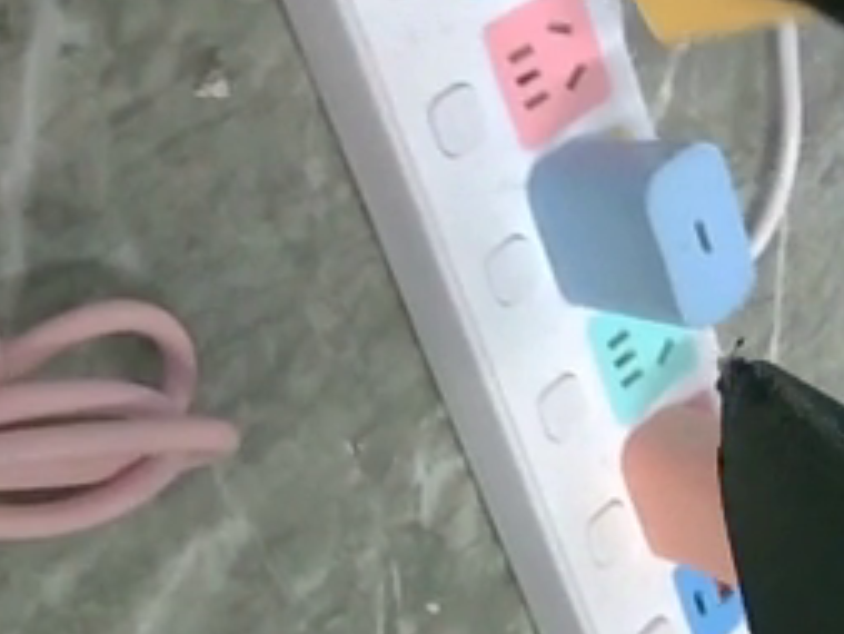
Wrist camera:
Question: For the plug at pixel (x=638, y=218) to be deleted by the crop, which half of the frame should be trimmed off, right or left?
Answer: right

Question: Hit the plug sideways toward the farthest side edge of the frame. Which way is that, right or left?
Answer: left

